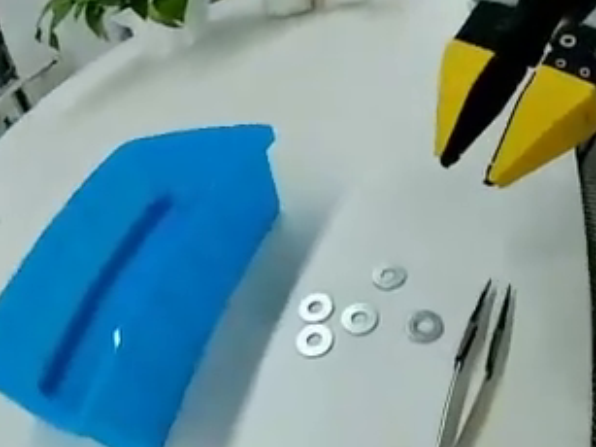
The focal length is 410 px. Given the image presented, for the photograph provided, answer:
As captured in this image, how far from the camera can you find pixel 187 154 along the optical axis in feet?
0.80

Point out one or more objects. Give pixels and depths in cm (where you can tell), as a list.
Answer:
- container (132, 298)
- washers (360, 317): 17.3 cm

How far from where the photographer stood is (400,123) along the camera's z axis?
293mm

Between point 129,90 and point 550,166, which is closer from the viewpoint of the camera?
point 550,166

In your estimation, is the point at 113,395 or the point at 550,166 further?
the point at 550,166

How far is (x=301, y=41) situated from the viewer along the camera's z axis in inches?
20.48

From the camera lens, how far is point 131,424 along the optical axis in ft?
0.43

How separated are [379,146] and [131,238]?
17.3cm

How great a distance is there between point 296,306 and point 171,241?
0.10m

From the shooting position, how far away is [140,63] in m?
0.70

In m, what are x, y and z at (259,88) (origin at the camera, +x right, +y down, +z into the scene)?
(-0.045, -0.140, 0.408)

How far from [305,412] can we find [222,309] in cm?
6.7

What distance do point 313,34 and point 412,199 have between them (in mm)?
412

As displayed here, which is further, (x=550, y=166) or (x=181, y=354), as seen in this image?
(x=550, y=166)

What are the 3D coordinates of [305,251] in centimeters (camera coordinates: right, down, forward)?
(0.4, 1.4, 21.1)

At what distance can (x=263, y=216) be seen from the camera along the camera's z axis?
22.0cm

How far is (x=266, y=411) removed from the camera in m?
0.15

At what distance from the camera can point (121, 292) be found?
224mm
